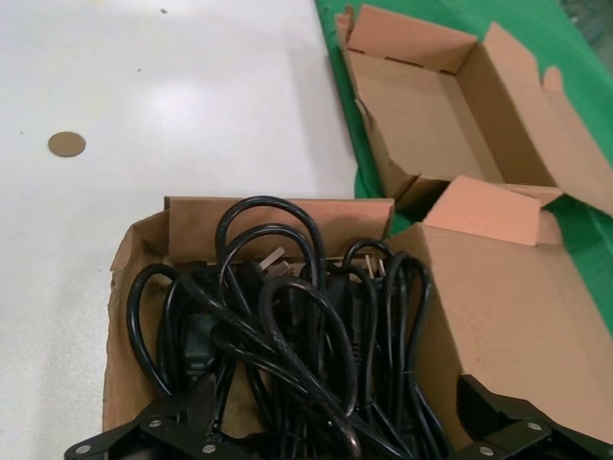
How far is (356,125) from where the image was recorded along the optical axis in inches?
15.79

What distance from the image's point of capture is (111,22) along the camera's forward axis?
0.379m

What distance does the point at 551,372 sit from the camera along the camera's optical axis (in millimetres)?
324

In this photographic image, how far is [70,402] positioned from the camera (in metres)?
0.221

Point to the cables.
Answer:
(287, 325)

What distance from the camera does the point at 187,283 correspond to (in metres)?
0.221

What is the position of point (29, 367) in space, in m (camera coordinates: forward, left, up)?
(0.222, 0.167, -0.081)

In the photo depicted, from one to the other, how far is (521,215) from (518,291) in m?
0.075

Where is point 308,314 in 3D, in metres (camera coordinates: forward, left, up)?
(0.234, 0.000, -0.051)

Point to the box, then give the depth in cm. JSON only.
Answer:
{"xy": [277, 214], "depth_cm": 26.6}

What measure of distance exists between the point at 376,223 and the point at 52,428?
0.255m

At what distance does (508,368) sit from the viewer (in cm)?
29.3

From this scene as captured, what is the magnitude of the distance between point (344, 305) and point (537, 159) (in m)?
0.297

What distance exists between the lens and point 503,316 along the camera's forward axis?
12.70 inches

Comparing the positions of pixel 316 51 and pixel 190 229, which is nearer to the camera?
pixel 190 229

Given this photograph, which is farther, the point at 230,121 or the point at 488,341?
the point at 230,121

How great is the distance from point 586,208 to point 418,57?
275mm

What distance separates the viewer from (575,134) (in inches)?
21.70

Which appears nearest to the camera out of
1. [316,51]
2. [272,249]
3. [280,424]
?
[280,424]
